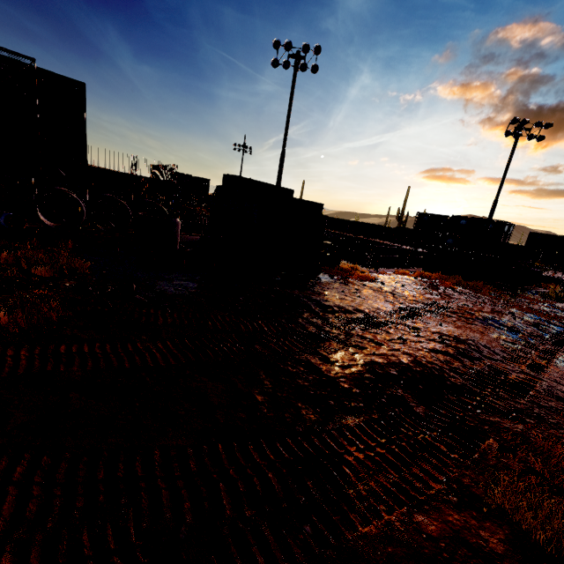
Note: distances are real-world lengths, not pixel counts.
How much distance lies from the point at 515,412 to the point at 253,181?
1178cm

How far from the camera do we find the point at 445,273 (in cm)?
1617

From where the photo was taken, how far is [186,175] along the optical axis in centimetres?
4422

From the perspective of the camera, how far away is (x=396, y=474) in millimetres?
2854

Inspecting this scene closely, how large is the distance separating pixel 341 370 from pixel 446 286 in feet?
37.8

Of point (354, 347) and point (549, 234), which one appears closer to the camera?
point (354, 347)

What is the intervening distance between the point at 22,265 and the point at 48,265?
670mm

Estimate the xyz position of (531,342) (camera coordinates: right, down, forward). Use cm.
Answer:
(707, 171, 798)

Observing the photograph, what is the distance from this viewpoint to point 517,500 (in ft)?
8.94

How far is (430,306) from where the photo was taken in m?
9.20

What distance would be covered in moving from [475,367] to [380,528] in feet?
13.1

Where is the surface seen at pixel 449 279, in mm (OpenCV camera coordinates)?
(8930, -117, 15000)

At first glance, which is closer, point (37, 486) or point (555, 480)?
point (37, 486)

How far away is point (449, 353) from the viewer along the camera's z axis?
218 inches

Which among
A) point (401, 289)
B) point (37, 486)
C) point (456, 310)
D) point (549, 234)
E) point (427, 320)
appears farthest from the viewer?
point (549, 234)

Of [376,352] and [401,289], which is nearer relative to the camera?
[376,352]

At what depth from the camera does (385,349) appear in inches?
212

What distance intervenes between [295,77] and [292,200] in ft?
33.1

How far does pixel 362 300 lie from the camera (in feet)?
28.3

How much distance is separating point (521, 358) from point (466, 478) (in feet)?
14.8

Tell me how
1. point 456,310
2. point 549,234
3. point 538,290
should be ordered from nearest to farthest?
point 456,310 < point 538,290 < point 549,234

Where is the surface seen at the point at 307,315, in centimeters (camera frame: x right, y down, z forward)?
(62, 81, 670)

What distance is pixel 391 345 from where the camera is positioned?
5.59 metres
